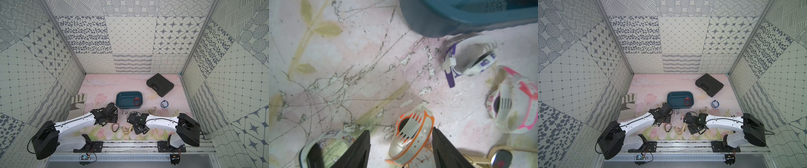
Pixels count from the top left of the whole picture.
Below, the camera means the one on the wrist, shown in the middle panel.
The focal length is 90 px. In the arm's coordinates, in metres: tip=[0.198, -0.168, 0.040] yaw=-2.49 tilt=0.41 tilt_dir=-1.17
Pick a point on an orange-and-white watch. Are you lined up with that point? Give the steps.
Orange-and-white watch: pixel (413, 131)
Going straight down, the gripper lands at: (400, 126)
Error right in the picture ≈ 0.012 m
Error up in the picture ≈ 0.002 m
Picture right, in the arm's axes = (cos(yaw), sin(yaw)) = (cos(-2.49), sin(-2.49)) = (-0.795, -0.606)
Picture up, in the arm's axes = (-sin(yaw), cos(yaw)) = (0.606, -0.795)
Move = error right × picture right + error up × picture up = 0.012 × (-0.795, -0.606) + 0.002 × (0.606, -0.795) = (-0.008, -0.009) m
Target = tip + move = (0.198, -0.168) + (-0.008, -0.009) = (0.190, -0.177) m
Length of the move = √((-0.008)² + (-0.009)²) = 0.012 m
Lined up (within 0.02 m)? 0.012 < 0.02, so yes
